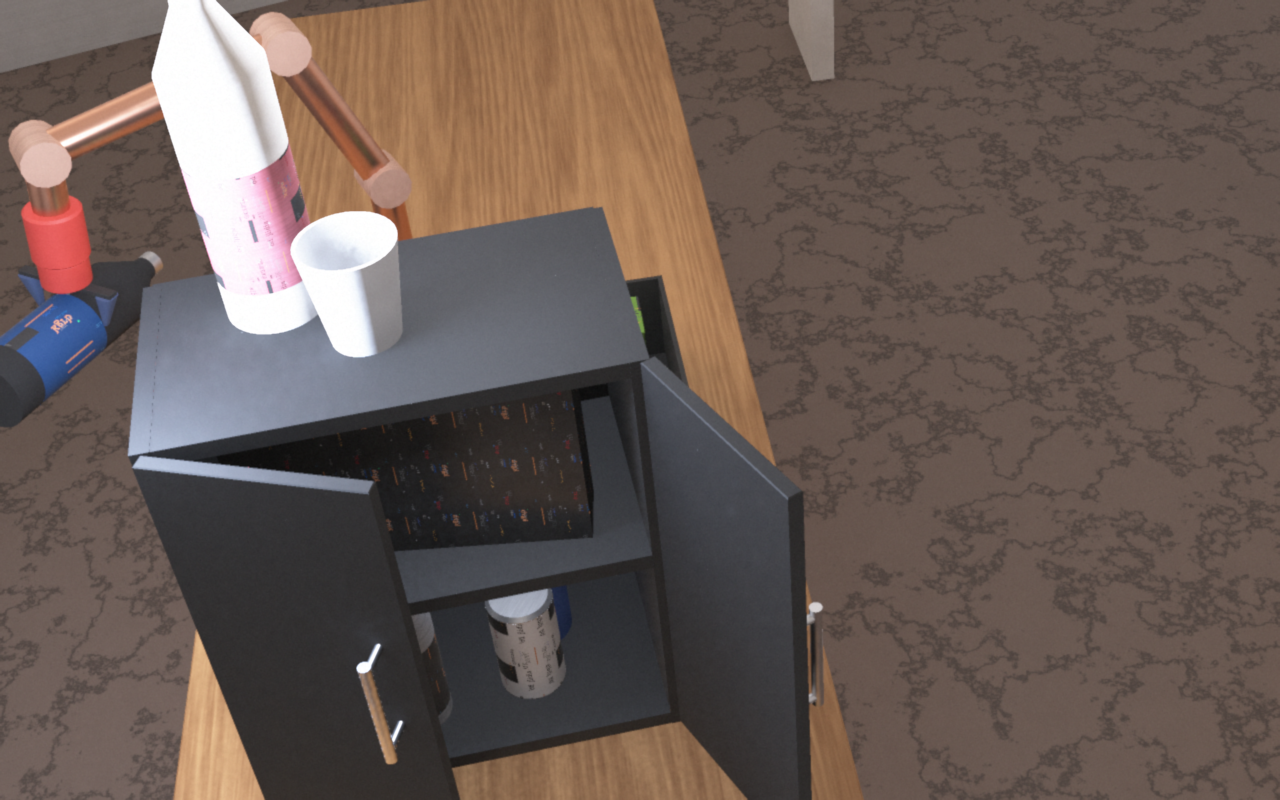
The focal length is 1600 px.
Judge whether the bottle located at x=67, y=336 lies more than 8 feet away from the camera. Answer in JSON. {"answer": false}
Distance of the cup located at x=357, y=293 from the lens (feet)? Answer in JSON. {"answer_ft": 4.2}
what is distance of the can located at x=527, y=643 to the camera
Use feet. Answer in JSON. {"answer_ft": 5.1}
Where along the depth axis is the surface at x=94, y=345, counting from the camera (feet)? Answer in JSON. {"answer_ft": 6.3}
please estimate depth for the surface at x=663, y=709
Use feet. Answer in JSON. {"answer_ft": 5.2}
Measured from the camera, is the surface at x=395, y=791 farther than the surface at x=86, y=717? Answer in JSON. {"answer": false}
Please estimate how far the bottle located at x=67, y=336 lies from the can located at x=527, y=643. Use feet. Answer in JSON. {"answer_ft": 2.4}
